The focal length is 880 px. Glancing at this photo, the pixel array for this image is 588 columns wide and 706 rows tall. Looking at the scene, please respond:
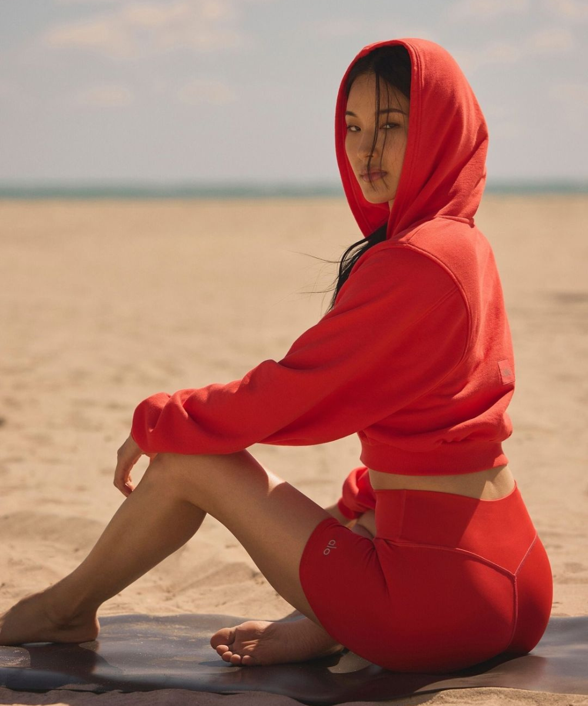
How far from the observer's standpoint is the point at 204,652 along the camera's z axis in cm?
254

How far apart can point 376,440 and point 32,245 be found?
15.7m

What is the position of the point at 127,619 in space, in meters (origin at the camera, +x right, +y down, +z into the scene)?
(-0.53, 0.85, 2.83)

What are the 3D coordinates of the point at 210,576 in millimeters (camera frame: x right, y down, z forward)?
(-313, 836, 3301)

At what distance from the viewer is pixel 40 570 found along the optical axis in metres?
3.19

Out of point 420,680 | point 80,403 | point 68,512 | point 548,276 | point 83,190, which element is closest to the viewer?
point 420,680

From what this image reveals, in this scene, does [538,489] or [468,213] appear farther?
[538,489]

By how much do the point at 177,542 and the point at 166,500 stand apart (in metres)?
0.16

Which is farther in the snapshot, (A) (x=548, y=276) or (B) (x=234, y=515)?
(A) (x=548, y=276)

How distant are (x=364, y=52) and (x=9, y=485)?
2.66 m

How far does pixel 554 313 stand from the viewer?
889cm

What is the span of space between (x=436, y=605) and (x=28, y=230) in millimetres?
19813

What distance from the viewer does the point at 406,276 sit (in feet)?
6.75

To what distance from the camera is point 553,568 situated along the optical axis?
10.6 ft

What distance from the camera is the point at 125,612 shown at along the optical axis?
9.73 ft

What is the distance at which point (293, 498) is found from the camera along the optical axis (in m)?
2.24

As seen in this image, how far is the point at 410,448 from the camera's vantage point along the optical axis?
7.00ft

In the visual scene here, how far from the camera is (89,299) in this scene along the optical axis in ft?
32.8

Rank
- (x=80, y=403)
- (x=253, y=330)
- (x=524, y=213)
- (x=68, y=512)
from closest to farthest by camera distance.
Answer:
(x=68, y=512), (x=80, y=403), (x=253, y=330), (x=524, y=213)

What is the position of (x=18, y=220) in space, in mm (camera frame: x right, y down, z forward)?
(-7404, -3548, 23750)

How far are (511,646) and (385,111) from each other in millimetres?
1413

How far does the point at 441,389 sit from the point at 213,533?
73.7 inches

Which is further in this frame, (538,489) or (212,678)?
(538,489)
